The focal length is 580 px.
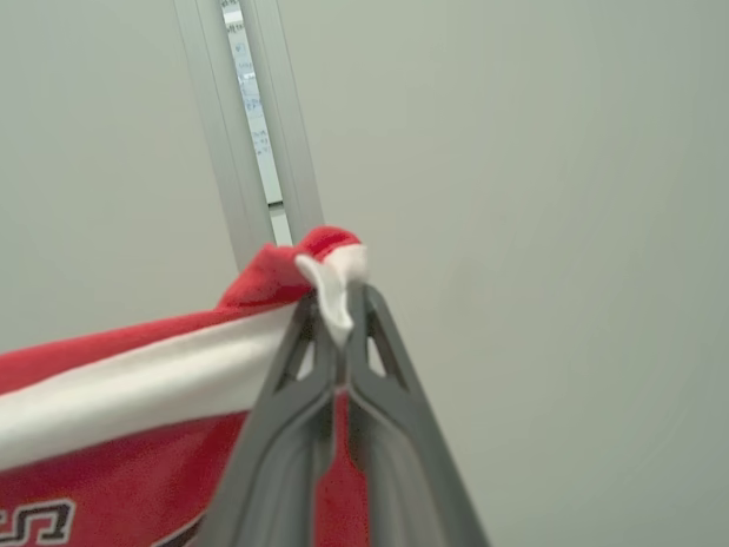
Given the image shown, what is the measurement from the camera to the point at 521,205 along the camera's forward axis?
50.0 cm

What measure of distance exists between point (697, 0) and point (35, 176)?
0.579 metres

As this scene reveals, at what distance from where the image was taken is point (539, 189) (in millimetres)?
498

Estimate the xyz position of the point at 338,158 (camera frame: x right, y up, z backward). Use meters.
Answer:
(-0.022, 0.099, -0.500)

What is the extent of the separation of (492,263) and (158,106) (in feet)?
1.053

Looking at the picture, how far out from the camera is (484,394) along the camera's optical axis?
52.2 centimetres

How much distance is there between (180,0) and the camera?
1.578ft

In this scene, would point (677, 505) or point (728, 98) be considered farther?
point (677, 505)

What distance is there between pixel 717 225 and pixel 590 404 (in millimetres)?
181

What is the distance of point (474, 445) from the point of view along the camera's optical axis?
52.8 cm

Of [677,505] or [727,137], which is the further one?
[677,505]

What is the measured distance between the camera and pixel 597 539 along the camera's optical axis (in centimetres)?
53.5

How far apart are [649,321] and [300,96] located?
35.1 cm

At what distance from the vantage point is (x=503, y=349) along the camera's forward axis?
516 mm

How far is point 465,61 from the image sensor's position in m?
0.486

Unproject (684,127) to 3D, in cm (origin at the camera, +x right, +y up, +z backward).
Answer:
(26.0, 11.9, -48.7)

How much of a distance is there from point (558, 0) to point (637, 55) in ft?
0.256

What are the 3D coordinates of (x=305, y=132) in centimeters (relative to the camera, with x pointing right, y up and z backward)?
(-5.1, 12.2, -49.7)

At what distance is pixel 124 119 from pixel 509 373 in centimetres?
40.5

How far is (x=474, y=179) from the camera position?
0.499m
